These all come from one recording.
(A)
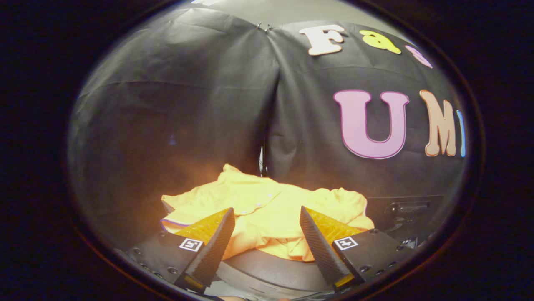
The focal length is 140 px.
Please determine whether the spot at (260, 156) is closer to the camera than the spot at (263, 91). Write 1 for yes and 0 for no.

0

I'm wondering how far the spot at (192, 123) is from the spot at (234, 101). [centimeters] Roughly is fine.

17

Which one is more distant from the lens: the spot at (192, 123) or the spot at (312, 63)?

spot at (312, 63)

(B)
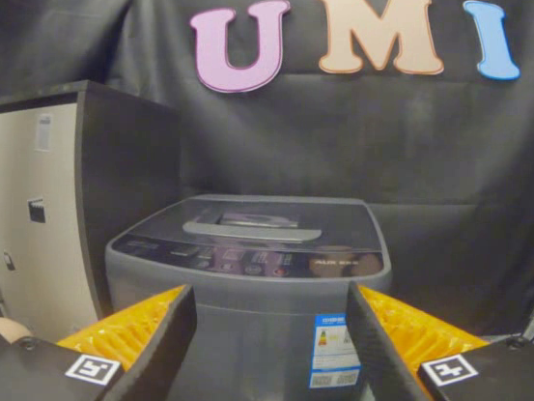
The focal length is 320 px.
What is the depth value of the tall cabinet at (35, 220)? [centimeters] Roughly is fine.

37

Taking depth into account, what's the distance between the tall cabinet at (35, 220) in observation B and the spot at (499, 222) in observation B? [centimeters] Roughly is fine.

101

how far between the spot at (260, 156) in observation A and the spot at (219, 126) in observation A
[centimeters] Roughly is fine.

24

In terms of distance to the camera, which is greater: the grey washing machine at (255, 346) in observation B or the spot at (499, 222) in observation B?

spot at (499, 222) in observation B

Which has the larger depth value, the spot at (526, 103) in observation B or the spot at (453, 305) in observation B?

spot at (453, 305) in observation B

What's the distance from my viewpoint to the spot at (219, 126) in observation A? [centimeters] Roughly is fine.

42

